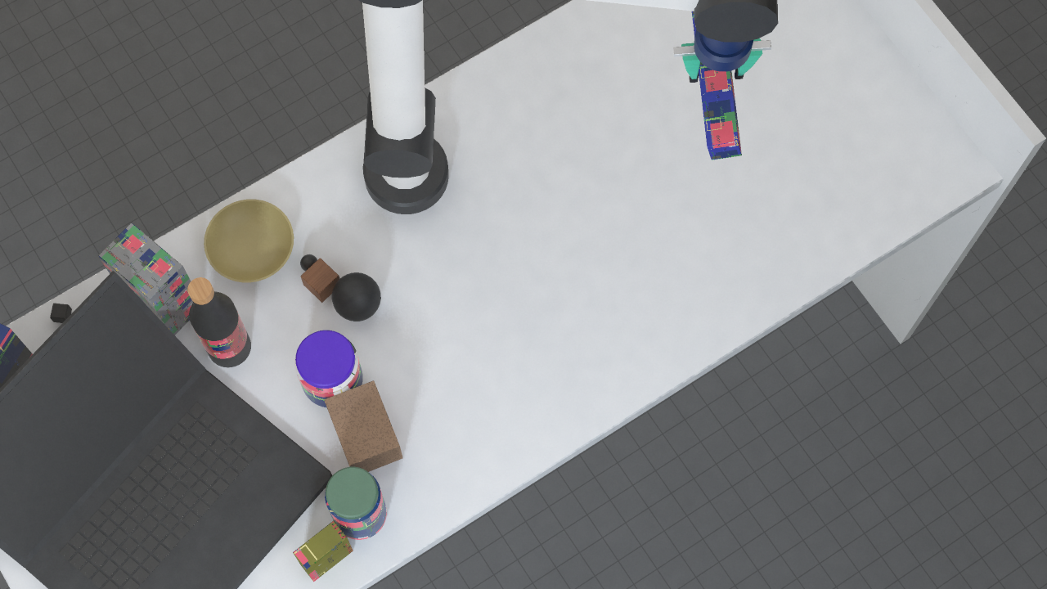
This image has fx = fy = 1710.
the surface at x=469, y=44 depth value:
3.30 m
the box near x=323, y=550 camera range:
2.15 m
depth of the block near x=320, y=280:
2.33 m
the laptop near x=139, y=460 observed depth:
2.27 m
